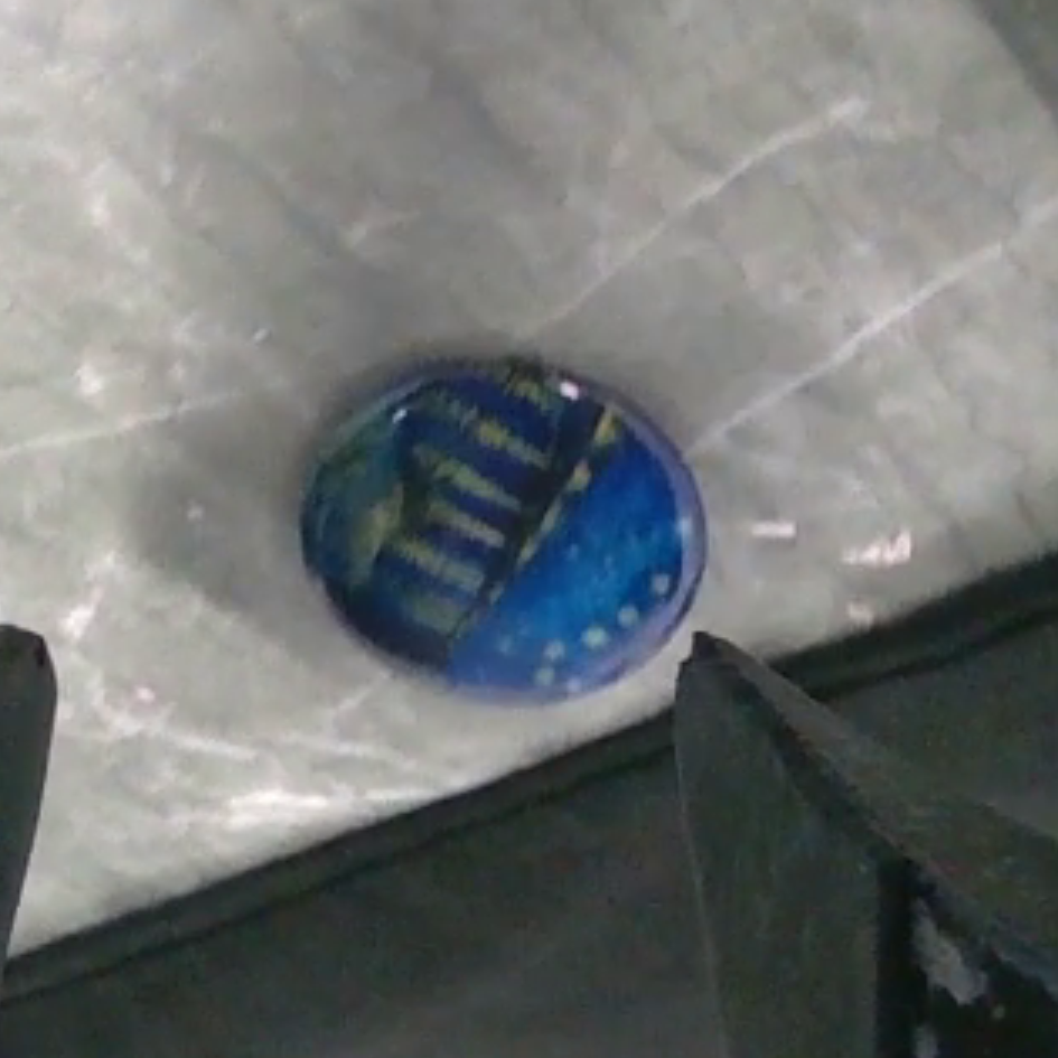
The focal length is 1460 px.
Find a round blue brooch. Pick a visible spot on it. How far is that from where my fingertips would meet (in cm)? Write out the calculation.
Where the fingertips would meet: pixel (356, 657), depth ≈ 14.9 cm
Round blue brooch: pixel (502, 522), depth ≈ 15.4 cm
Forward = object depth − fingertip depth = 15.4 − 14.9 = 0.5 cm
Right of the fingertips ≈ 1.5 cm
Down from the fingertips ≈ -1.4 cm
Total distance = √(forward² + right² + down²) = √(0.5² + 1.5² + (-1.4)²) = 2.1 cm
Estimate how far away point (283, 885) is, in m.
0.200
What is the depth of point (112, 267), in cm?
14.4
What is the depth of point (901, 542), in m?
0.160
